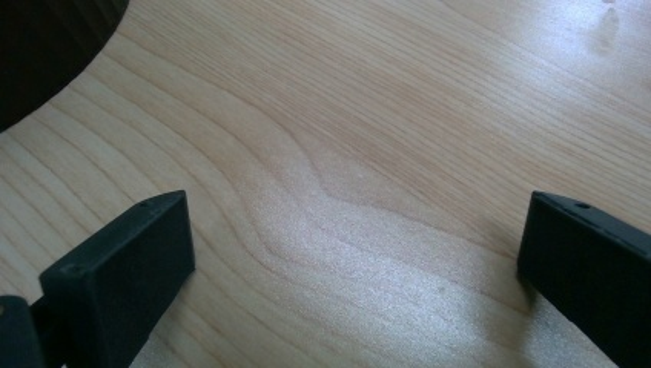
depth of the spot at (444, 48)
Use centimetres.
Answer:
Roughly 13.5 cm from the viewpoint.
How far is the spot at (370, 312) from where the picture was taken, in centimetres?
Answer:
Around 9.2 cm.
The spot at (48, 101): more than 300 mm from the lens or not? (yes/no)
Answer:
No.
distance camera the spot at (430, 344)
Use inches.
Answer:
Estimated at 3.5 in.
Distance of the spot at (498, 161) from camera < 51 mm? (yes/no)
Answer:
No.
